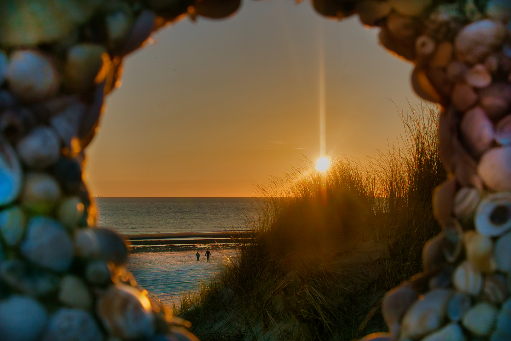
1. Verify: width of the white shell located at (32, 75) > 2.7 inches? Answer yes or no.
no
2. Confirm or deny: the seashell located at (126, 312) is wider than 2 inches. Answer yes or no.
no
3. How far is the white shell located at (32, 75) located from the seashell located at (126, 312) (inches)? Round it.
roughly 5 inches
